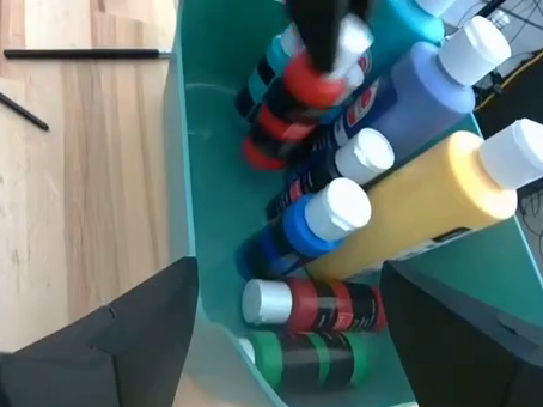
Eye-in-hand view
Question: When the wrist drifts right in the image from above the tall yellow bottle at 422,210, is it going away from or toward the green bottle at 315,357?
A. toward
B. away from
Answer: B

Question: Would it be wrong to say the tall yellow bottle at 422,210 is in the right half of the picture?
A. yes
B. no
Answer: B

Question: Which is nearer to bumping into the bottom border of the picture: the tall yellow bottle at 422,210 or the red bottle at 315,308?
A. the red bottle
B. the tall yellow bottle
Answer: A

